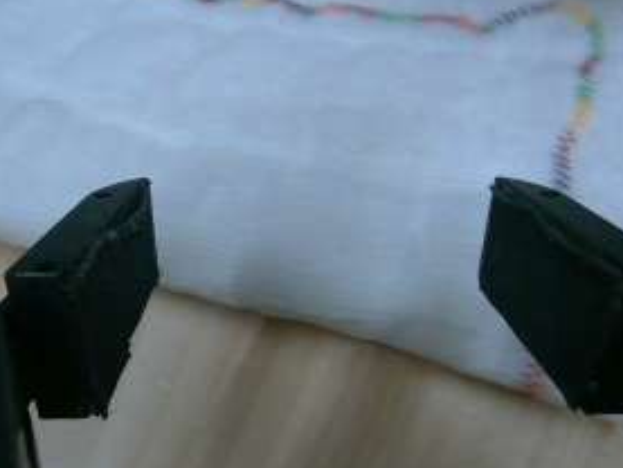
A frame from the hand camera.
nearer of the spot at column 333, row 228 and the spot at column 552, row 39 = spot at column 333, row 228
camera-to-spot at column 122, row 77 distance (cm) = 16.7
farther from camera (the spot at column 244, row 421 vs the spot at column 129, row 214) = spot at column 244, row 421
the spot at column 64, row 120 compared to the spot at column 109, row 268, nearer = spot at column 109, row 268
